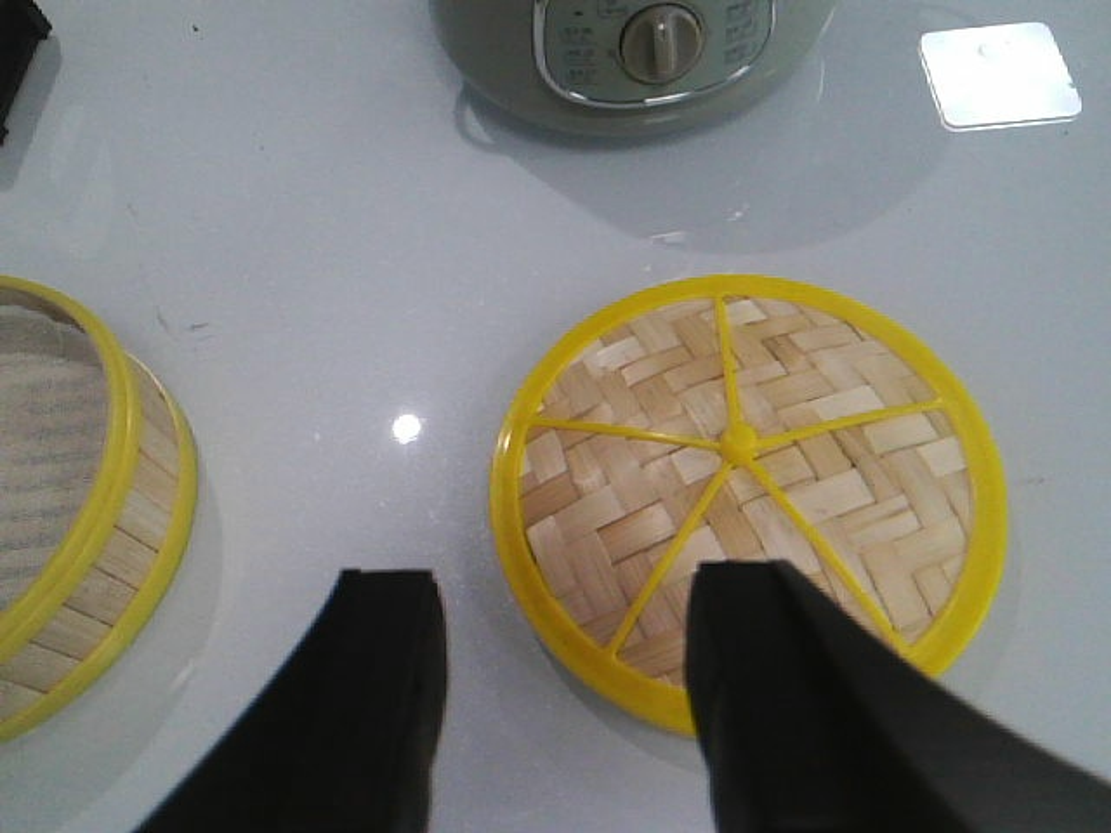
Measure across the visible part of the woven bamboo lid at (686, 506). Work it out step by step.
Real span ≈ 22.0 cm
Opposite edges: (501, 552), (988, 433)
Span in the image = sqrt((988 - 501)^2 + (552 - 433)^2) = 501 px
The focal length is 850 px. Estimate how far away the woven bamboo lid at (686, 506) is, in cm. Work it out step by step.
Depth = focal length * real span / span in the image = 850 * 22.0 / 501 = 37.3 cm
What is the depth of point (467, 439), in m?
0.427
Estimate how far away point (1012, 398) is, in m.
0.408
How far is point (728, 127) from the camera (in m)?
0.512
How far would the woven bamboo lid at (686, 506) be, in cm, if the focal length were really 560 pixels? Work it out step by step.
Depth = focal length * real span / span in the image = 560 * 22.0 / 501 = 24.6 cm
